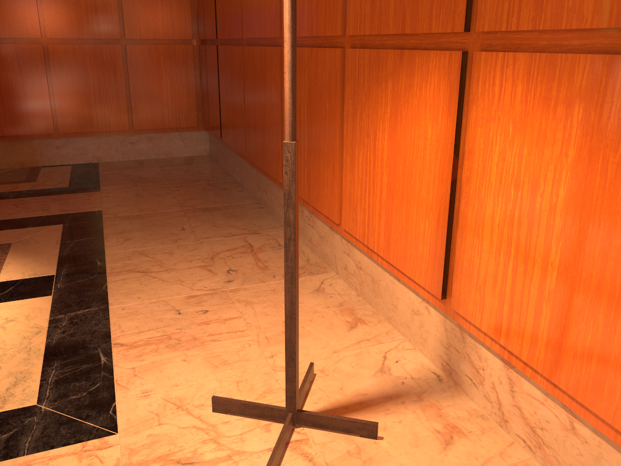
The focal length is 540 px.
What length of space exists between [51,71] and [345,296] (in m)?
3.62

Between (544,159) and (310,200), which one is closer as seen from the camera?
(544,159)

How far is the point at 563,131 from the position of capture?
1.18 m

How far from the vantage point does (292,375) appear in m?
1.50

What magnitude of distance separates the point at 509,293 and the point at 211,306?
1291 mm

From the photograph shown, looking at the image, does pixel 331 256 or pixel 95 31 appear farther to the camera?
pixel 95 31

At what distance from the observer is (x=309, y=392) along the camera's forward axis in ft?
5.61

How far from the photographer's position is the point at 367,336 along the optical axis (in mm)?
2043

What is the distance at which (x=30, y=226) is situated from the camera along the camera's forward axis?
3.24 metres

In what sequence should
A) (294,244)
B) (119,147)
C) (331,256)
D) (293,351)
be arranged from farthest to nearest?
(119,147), (331,256), (293,351), (294,244)

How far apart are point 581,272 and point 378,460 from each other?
0.72m

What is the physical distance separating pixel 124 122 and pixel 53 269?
2591 mm

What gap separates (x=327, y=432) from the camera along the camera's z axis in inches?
60.4

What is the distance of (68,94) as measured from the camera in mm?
4694

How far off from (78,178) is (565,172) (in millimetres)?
4036

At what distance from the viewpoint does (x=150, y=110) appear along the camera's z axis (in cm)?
498

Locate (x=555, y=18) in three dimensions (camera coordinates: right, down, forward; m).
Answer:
(0.53, -0.42, 1.17)

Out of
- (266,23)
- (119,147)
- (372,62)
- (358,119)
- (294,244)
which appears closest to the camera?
(294,244)

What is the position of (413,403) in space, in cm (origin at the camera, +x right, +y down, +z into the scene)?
(32, 59, 166)

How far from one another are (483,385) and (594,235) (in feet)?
2.25

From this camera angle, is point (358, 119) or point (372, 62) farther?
point (358, 119)

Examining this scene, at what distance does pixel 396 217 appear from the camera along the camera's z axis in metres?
1.90

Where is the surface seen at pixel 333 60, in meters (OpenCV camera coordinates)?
(0.10, -0.63, 2.26)
